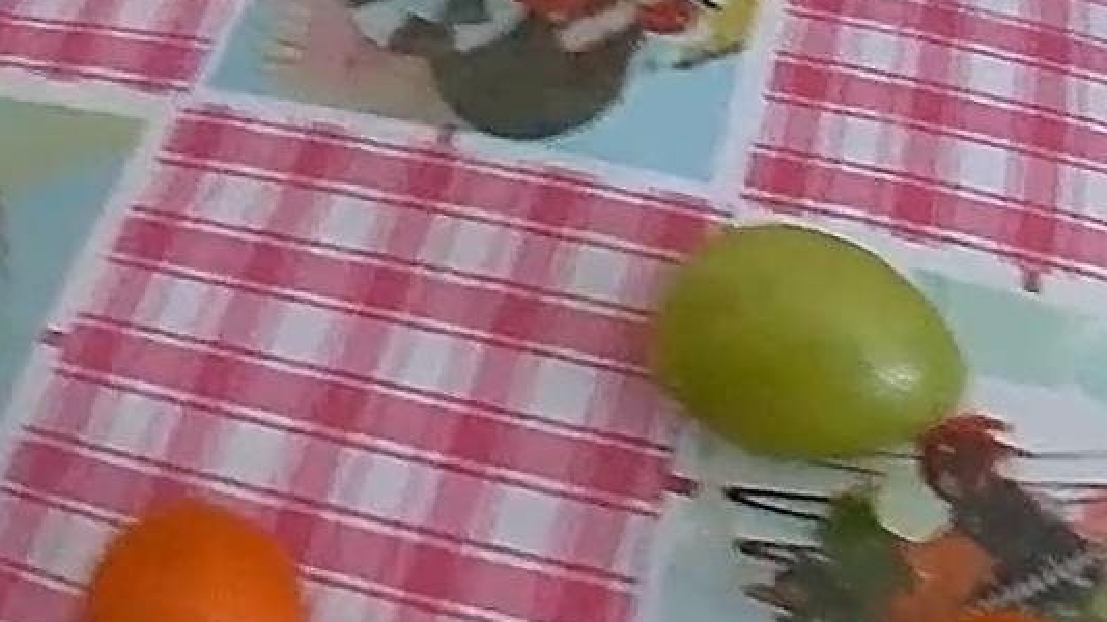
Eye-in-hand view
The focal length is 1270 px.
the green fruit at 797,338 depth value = 0.204 metres
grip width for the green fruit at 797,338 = 0.052 metres
